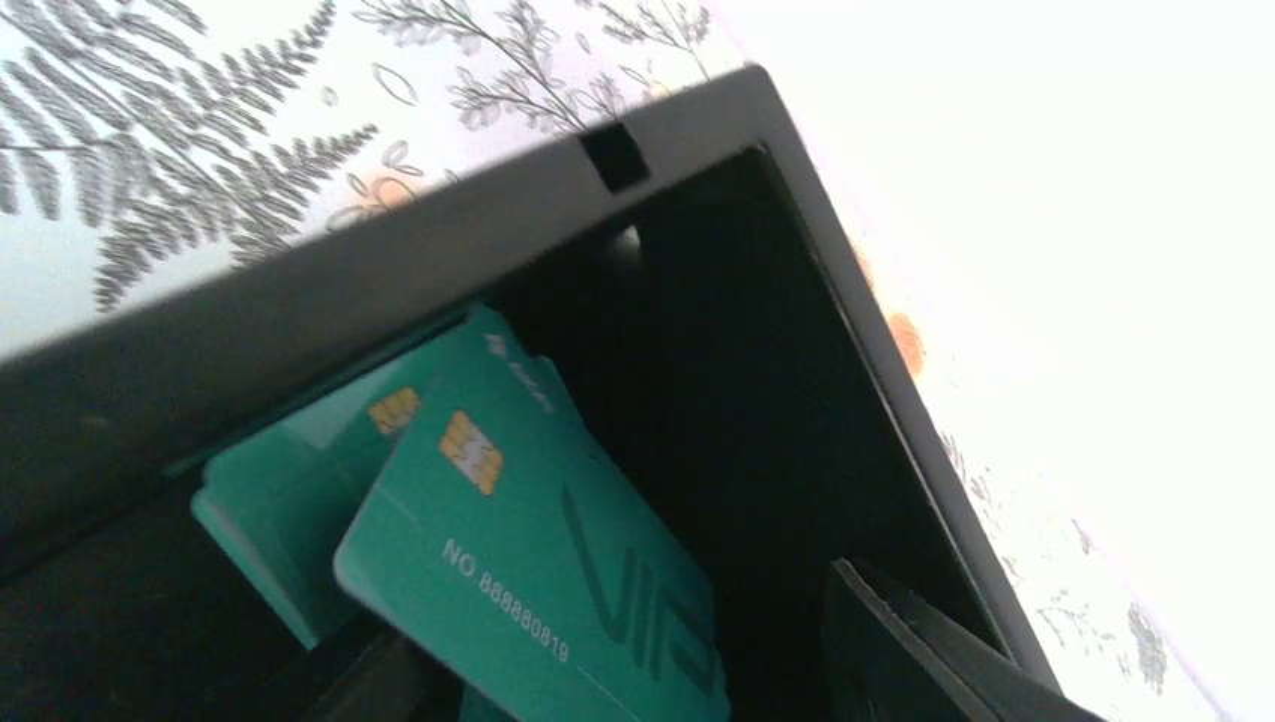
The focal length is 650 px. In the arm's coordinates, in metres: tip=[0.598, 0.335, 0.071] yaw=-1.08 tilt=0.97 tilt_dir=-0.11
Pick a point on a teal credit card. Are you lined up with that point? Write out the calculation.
Teal credit card: pixel (511, 555)
Spot straight below the gripper: (607, 594)
Error right in the picture ≈ -0.020 m
Error up in the picture ≈ 0.005 m
Picture right, in the arm's axes = (cos(yaw), sin(yaw)) = (cos(-1.08), sin(-1.08)) = (0.471, -0.882)
Picture up, in the arm's axes = (-sin(yaw), cos(yaw)) = (0.882, 0.471)
Move = error right · picture right + error up · picture up = -0.020 · (0.471, -0.882) + 0.005 · (0.882, 0.471) = (-0.005, 0.020) m
Goal = tip + move = (0.598, 0.335) + (-0.005, 0.020) = (0.593, 0.355) m
Distance to move = √((-0.005)² + 0.020²) = 0.021 m
Lined up (within 0.02 m)? 0.021 ≥ 0.02, so no
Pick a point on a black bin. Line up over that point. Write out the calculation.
Black bin: pixel (705, 324)
Spot straight below the gripper: (607, 594)
Error right in the picture ≈ 0.008 m
Error up in the picture ≈ 0.043 m
Picture right, in the arm's axes = (cos(yaw), sin(yaw)) = (cos(-1.08), sin(-1.08)) = (0.471, -0.882)
Picture up, in the arm's axes = (-sin(yaw), cos(yaw)) = (0.882, 0.471)
Move = error right · picture right + error up · picture up = 0.008 · (0.471, -0.882) + 0.043 · (0.882, 0.471) = (0.042, 0.013) m
Goal = tip + move = (0.598, 0.335) + (0.042, 0.013) = (0.640, 0.348) m
Distance to move = √(0.042² + 0.013²) = 0.044 m
Already lined up (within 0.02 m)? 0.044 ≥ 0.02, so no
